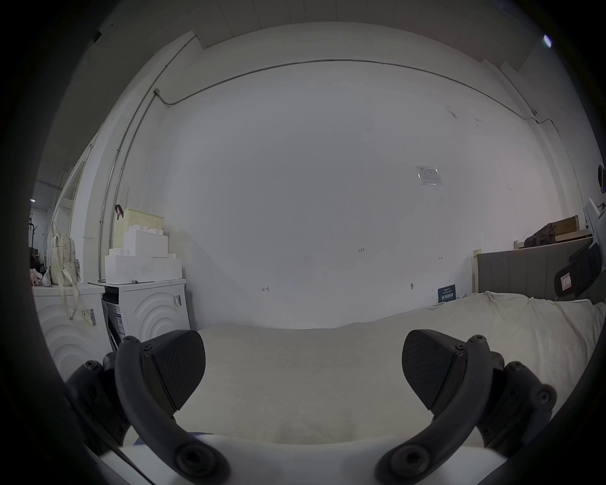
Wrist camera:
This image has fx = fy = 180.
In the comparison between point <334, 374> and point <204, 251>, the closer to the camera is point <334, 374>.
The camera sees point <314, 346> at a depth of 29.7 inches.
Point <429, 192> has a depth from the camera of 43.1 inches.
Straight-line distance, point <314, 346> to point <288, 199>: 36.0 inches.
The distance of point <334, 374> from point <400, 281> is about 31.3 inches.
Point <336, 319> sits 42.1 inches from the camera.
